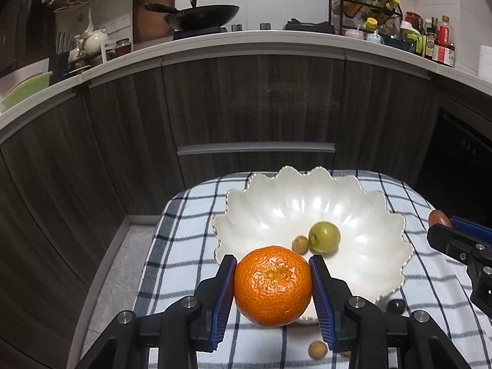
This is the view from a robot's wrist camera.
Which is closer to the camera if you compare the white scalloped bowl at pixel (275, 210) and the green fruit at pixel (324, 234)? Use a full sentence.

Of the white scalloped bowl at pixel (275, 210) and the green fruit at pixel (324, 234), the camera is closer to the green fruit.

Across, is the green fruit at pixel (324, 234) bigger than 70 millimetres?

No.

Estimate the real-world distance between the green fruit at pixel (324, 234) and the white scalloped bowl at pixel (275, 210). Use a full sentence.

The Euclidean distance from the green fruit at pixel (324, 234) to the white scalloped bowl at pixel (275, 210) measures 11.3 centimetres.

